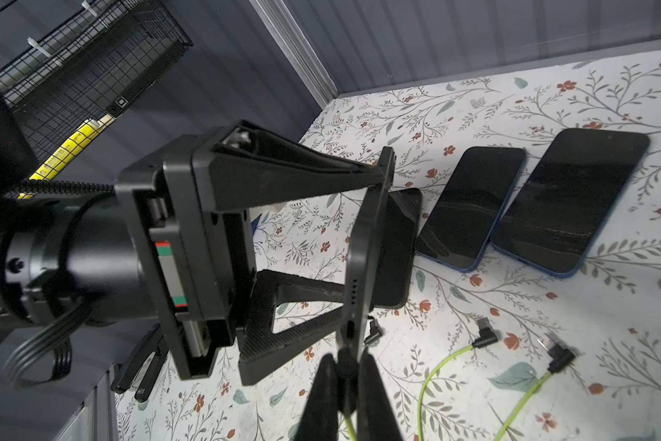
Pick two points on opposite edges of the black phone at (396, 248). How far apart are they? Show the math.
Physical size ≈ 14.6 cm
Edges: (387, 307), (407, 189)
Size in pixels = √((407 - 387)² + (307 - 189)²) = 120 px
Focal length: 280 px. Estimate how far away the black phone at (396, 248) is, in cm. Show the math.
Depth = focal length × physical size / size in pixels = 280 × 14.6 / 120 = 34.1 cm
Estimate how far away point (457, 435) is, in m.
0.208
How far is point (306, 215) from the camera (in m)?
0.479
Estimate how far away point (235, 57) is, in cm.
61.6
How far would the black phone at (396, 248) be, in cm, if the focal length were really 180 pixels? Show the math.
Depth = focal length × physical size / size in pixels = 180 × 14.6 / 120 = 21.9 cm
